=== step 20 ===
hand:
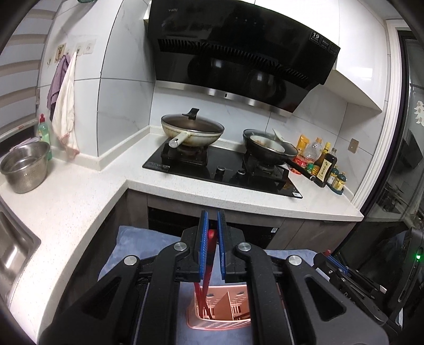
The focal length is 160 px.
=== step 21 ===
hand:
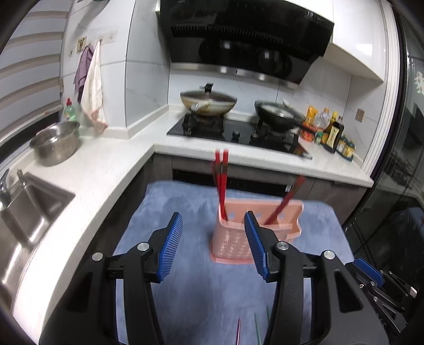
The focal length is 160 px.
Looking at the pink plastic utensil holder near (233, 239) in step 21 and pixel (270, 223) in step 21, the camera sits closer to the pink plastic utensil holder near (233, 239) in step 21.
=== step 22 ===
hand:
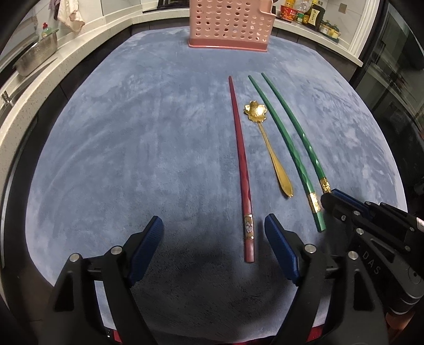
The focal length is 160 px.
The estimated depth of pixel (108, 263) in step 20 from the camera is thirty-one centimetres.
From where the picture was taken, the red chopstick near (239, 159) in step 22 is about fifteen centimetres away.
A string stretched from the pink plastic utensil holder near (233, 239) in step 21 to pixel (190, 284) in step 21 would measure fourteen centimetres.
